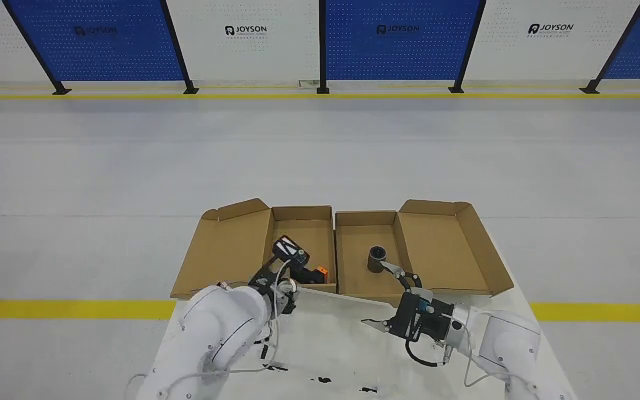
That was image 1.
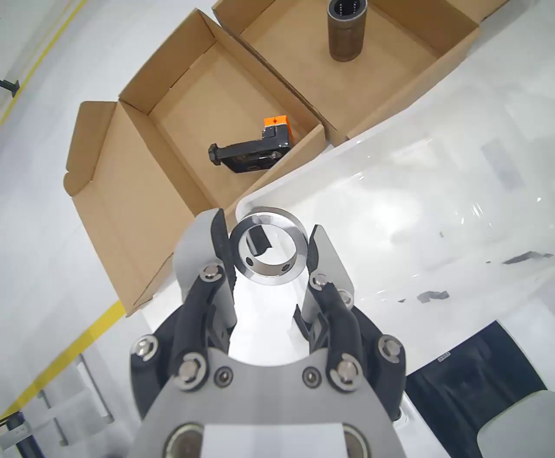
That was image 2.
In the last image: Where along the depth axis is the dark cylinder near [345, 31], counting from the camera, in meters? about 0.26 m
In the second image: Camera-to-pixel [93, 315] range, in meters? about 1.27 m
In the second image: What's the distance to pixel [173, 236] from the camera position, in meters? about 0.33 m
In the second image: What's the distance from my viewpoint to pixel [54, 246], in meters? about 1.38 m
